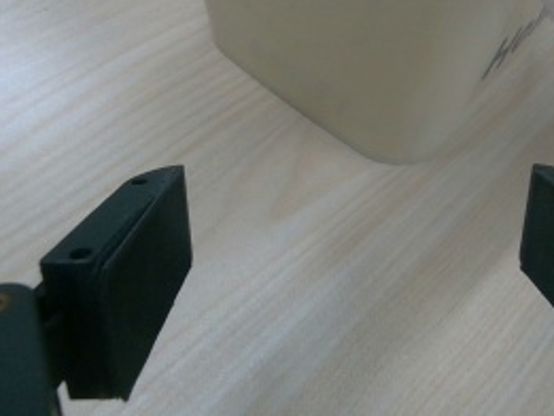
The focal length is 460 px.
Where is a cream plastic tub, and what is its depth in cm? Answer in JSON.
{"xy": [374, 7], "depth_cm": 14.8}
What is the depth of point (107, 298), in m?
0.07
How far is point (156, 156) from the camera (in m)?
0.20
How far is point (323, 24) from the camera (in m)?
0.17
